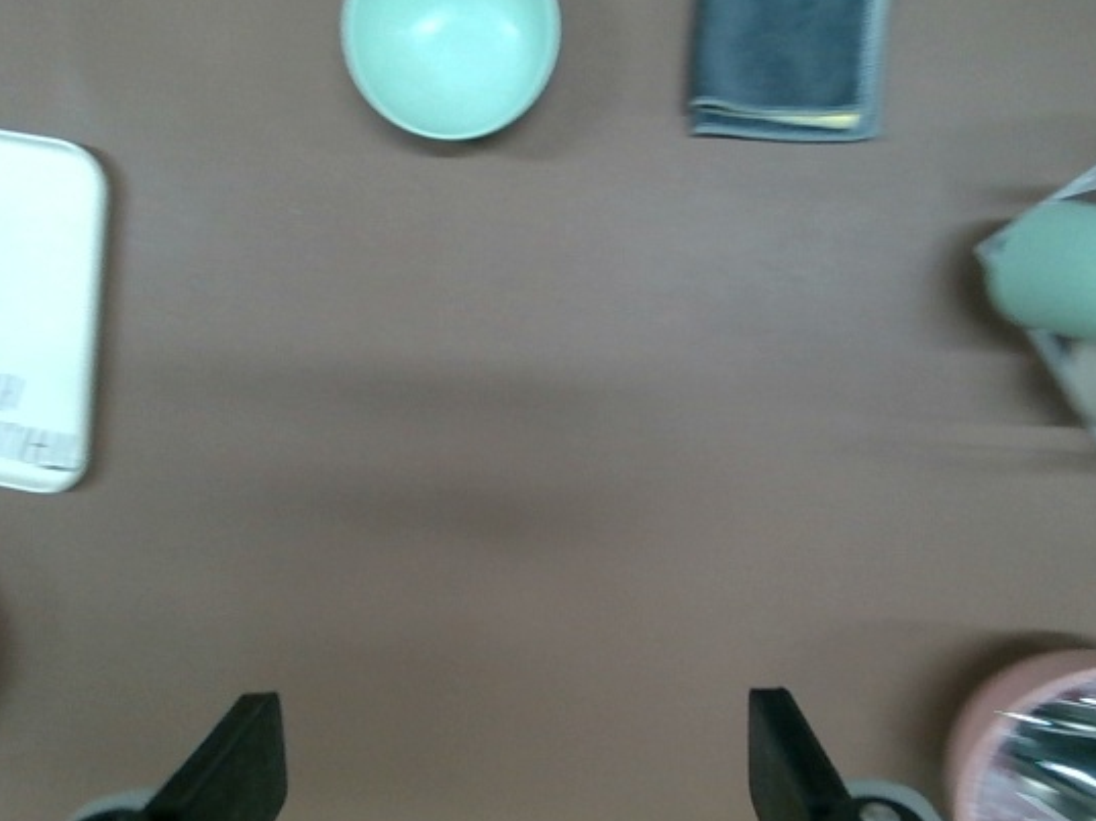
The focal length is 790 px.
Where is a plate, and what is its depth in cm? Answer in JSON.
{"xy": [9, 207], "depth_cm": 58.5}
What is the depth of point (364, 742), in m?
0.623
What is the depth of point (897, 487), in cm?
56.2
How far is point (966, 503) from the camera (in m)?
0.559
